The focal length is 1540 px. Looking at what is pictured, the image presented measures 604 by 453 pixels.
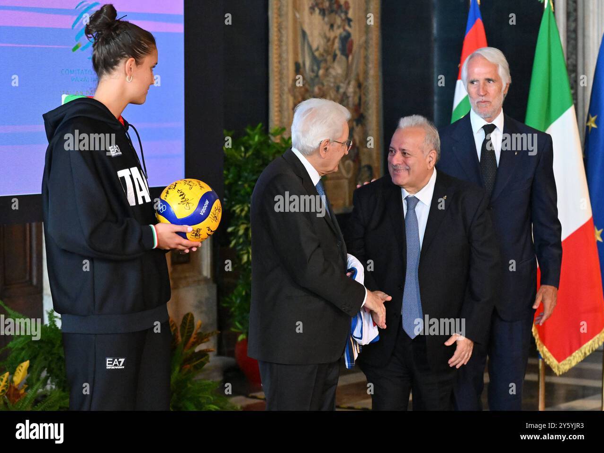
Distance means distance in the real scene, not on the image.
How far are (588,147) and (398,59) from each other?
3.77 metres

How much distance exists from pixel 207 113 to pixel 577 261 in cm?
244

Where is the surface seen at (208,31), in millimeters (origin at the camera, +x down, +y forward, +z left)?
(-1094, 8687, 528)

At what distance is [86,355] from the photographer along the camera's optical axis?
491 centimetres

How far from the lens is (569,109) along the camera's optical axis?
9627 mm

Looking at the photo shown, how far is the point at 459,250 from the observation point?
239 inches

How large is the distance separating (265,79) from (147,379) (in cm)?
681

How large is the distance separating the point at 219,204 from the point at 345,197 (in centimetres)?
771

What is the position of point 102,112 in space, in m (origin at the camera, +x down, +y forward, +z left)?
(-0.36, 4.92, 0.64)

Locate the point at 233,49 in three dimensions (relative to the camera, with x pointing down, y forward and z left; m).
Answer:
(-1.31, 11.43, 0.51)

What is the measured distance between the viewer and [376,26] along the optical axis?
13.3 meters

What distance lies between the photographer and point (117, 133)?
500cm

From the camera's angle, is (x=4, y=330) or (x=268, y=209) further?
(x=4, y=330)

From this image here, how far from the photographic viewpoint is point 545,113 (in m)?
9.78

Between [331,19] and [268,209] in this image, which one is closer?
[268,209]

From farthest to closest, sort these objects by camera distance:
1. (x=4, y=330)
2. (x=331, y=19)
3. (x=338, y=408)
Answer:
(x=331, y=19) → (x=338, y=408) → (x=4, y=330)

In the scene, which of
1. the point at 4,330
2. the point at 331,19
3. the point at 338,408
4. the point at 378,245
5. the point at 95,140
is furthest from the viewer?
the point at 331,19

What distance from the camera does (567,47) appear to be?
41.7ft

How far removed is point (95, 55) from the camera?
16.6 feet

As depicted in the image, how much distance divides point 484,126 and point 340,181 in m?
5.82

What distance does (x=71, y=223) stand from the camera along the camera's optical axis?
480 cm

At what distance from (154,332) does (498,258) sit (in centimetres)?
154

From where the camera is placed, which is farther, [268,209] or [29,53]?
[29,53]
